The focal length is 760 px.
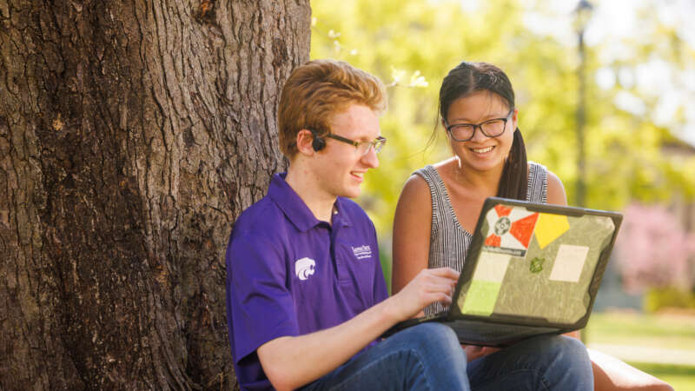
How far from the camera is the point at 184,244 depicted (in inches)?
116

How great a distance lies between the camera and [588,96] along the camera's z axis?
13852 mm

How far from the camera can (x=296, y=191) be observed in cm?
250

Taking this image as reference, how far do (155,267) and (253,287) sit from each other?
0.79 metres

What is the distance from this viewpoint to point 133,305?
9.18ft

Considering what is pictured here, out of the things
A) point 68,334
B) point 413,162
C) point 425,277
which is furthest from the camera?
point 413,162

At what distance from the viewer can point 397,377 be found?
2.16 meters

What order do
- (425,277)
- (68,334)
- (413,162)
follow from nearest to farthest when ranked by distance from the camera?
(425,277), (68,334), (413,162)

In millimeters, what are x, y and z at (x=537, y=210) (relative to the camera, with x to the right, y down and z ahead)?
(535, 43, 2137)

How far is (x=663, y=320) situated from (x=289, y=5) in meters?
26.1

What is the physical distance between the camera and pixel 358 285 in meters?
2.59

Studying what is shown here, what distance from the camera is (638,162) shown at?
575 inches

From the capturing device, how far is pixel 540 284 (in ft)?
7.34

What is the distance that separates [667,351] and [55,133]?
53.0ft

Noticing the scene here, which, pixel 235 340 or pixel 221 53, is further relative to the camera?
pixel 221 53

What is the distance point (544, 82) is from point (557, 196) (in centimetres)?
1101

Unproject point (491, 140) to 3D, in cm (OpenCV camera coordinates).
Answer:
(59, -23, 310)

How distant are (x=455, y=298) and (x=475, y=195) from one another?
4.04ft

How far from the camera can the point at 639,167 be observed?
48.1 feet

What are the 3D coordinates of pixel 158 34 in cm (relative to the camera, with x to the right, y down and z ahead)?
(-74, -63, 295)

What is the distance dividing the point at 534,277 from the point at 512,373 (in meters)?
0.51

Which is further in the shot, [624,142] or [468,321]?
[624,142]

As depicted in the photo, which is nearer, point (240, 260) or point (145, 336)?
point (240, 260)
